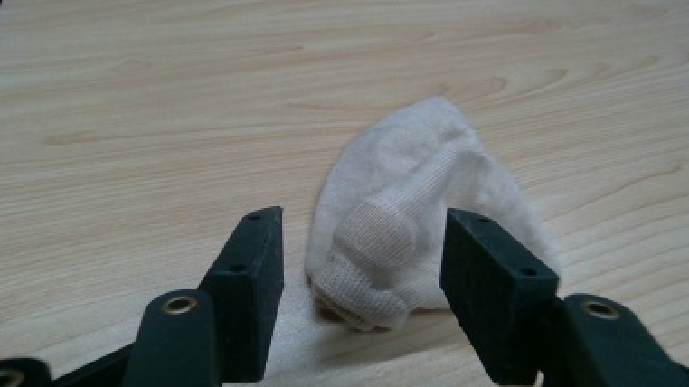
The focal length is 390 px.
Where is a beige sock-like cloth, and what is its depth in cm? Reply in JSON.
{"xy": [416, 169], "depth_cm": 12.7}
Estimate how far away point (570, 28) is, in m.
0.301
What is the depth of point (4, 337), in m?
0.127
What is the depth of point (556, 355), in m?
0.067
